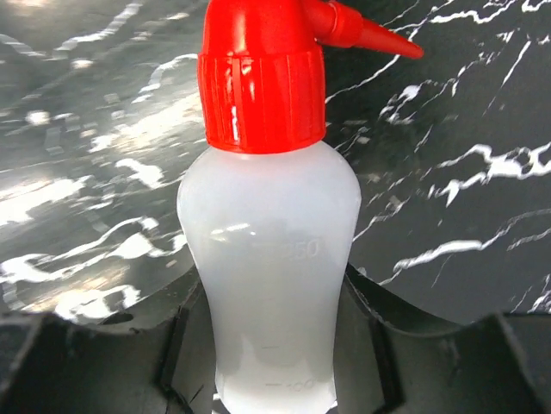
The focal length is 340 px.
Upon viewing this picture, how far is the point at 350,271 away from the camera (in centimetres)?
11.1

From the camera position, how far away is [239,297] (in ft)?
0.310

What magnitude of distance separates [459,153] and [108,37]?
16.7cm

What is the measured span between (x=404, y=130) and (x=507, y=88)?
0.047 meters

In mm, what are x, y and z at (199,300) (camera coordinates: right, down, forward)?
(-22, 24, 92)

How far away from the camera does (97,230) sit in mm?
188

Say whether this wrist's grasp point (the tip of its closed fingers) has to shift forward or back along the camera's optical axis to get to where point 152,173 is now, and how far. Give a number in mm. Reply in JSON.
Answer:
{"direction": "forward", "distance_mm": 22}

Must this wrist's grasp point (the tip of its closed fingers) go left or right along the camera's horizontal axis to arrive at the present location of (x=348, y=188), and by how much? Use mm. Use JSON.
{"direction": "right", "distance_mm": 21}

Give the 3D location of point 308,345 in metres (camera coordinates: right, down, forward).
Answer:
(0.009, 0.042, 0.104)

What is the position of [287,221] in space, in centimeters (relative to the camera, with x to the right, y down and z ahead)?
(0.2, 0.3, 8.5)

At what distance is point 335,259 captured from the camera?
94 mm

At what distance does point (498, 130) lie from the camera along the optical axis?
0.156 metres

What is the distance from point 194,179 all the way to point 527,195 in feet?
0.563

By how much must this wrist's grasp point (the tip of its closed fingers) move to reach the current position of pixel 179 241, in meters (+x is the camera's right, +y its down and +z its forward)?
(-0.054, -0.002, 0.042)

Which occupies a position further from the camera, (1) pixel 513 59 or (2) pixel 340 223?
(1) pixel 513 59

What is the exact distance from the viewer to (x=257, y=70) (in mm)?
76

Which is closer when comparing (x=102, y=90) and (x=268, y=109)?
(x=268, y=109)

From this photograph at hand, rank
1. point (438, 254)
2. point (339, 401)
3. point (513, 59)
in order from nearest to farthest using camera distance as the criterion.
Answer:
1. point (339, 401)
2. point (513, 59)
3. point (438, 254)

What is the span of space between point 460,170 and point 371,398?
0.434 feet

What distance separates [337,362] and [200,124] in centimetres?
11.6

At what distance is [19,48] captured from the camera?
5.63 inches

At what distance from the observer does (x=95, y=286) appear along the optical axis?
0.209 meters

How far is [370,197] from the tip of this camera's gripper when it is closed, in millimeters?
61

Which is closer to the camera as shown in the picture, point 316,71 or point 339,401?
point 316,71

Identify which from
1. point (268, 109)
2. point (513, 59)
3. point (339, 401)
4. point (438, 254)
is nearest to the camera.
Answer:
point (268, 109)

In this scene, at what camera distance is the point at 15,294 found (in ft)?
0.702

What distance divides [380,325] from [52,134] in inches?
6.75
